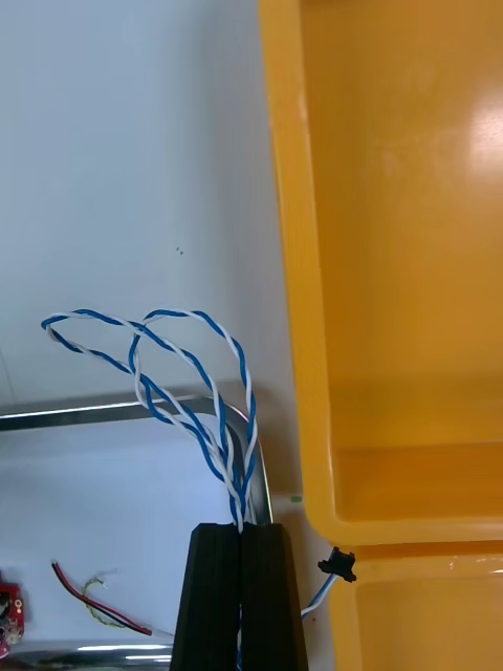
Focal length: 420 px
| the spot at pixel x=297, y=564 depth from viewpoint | 0.314 meters. |
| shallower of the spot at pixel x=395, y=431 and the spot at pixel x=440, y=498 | The spot at pixel x=440, y=498. |
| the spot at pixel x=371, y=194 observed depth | 0.240 meters. |
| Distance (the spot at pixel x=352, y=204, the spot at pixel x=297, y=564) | 0.262 meters. |
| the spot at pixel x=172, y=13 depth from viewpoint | 0.225 meters. |
